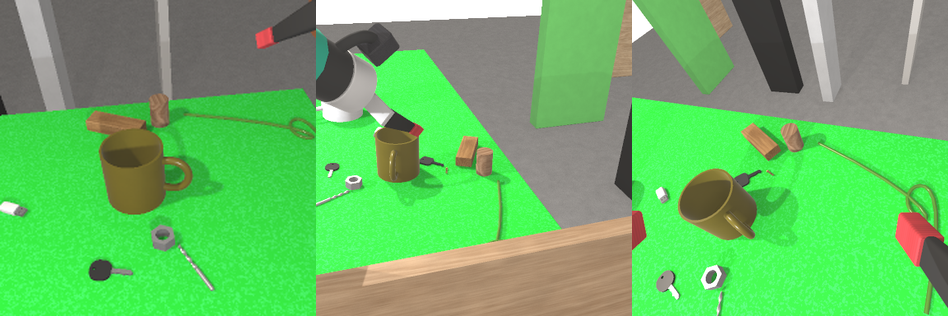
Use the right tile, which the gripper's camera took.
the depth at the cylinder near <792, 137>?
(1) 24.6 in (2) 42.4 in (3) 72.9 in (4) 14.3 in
(4) 14.3 in
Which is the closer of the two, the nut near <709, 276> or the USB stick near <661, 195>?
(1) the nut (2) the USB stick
(1) the nut
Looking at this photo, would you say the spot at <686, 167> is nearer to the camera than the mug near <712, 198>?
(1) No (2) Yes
(1) No
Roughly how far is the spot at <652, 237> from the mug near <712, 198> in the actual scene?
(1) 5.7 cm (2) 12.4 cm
(2) 12.4 cm
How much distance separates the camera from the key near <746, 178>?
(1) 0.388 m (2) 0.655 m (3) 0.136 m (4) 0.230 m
(1) 0.388 m
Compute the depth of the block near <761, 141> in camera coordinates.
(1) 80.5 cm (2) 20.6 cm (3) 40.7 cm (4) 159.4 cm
(3) 40.7 cm
